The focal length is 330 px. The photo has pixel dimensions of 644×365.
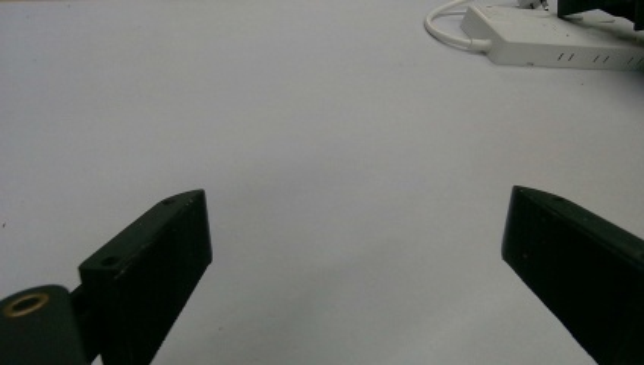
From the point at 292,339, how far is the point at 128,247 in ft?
0.292

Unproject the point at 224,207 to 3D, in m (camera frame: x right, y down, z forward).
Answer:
(-0.051, 0.013, 0.173)

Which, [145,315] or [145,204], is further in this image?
[145,204]

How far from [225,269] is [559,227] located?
0.419ft

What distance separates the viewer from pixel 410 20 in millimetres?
375

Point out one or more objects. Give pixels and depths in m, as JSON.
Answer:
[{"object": "power strip", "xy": [547, 41], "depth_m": 0.322}]

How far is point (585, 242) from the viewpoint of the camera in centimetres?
6.6

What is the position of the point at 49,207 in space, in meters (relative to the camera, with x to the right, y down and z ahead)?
(-0.134, 0.012, 0.160)

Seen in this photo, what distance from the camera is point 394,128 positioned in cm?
23.6

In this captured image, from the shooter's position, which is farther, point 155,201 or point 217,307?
point 155,201

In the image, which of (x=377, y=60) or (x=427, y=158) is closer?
(x=427, y=158)

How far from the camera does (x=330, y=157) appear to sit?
208 mm

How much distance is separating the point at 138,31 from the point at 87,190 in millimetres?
181

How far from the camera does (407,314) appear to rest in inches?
5.79

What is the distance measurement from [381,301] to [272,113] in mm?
145

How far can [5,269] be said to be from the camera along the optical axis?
0.453 feet

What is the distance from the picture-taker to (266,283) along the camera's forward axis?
0.487ft

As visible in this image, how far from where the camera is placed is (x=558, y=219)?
73 millimetres
